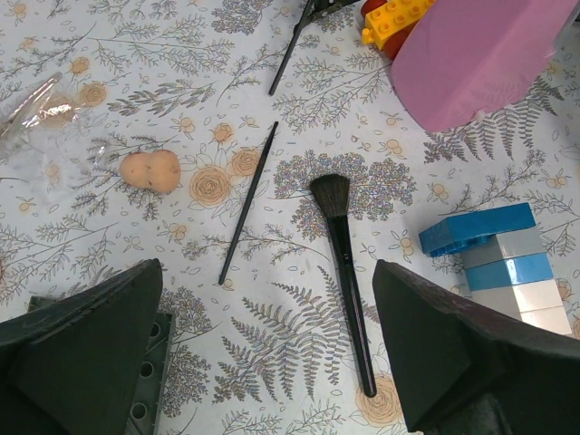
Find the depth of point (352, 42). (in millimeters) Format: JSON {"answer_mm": 408}
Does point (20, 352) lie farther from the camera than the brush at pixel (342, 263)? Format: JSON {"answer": false}
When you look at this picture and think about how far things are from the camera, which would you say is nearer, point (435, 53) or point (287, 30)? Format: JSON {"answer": "point (435, 53)"}
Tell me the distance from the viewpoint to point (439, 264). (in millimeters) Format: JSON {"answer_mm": 351}
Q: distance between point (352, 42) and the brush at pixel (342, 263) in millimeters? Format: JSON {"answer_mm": 232}
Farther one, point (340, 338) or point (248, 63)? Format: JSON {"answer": "point (248, 63)"}
